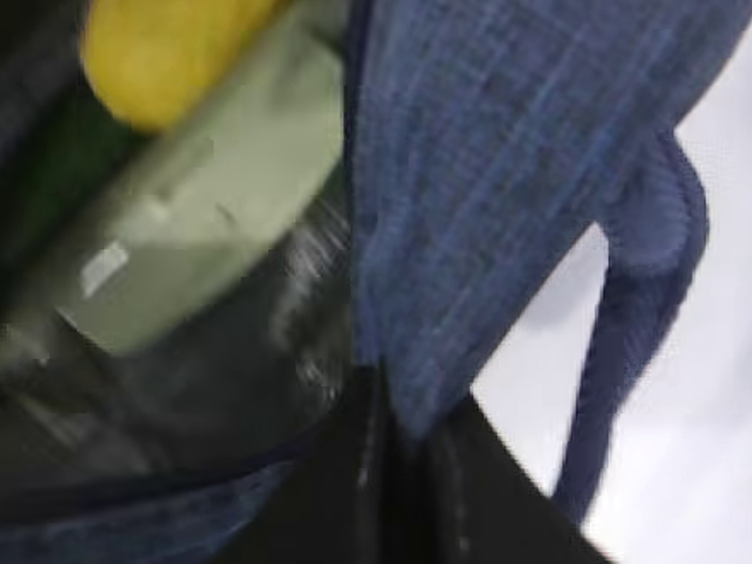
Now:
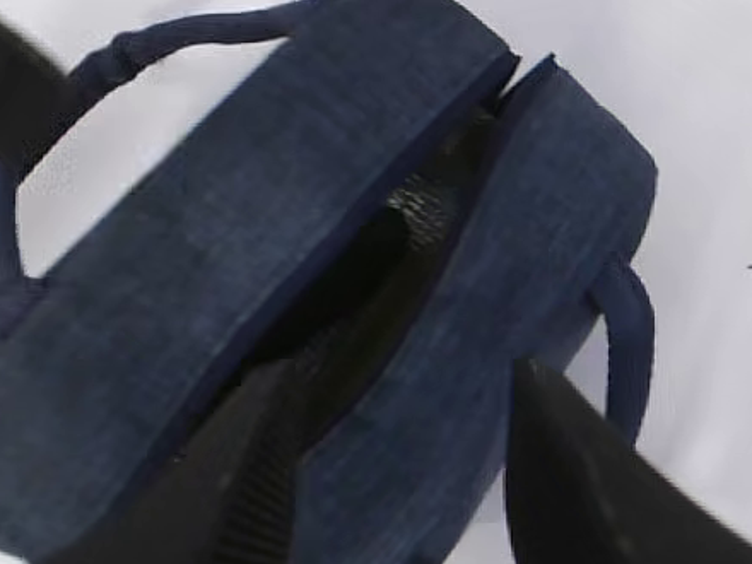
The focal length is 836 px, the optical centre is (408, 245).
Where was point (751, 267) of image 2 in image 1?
out of view
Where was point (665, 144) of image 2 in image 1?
out of view
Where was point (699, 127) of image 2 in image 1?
out of view
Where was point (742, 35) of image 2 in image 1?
out of view
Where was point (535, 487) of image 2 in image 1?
on the gripper
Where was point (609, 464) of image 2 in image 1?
on the gripper
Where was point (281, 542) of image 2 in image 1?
on the gripper
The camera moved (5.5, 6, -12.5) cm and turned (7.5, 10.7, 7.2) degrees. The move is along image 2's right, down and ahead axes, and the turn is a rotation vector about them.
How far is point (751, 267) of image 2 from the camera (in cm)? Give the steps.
In image 1: out of view, so can't triangulate
Estimated depth ≈ 45.2 cm
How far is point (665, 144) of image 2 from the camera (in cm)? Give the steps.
In image 1: out of view, so can't triangulate
Estimated depth ≈ 46.2 cm
